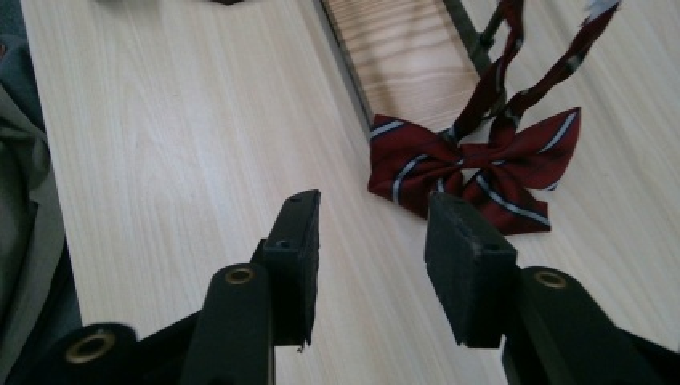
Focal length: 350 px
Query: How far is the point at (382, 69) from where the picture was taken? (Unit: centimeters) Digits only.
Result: 26.4
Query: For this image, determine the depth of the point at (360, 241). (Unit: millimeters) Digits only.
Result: 246
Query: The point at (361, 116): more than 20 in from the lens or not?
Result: no
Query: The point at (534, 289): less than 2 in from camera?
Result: no
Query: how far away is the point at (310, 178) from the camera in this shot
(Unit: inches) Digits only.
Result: 10.1
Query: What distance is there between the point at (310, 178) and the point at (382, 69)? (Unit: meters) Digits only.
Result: 0.099
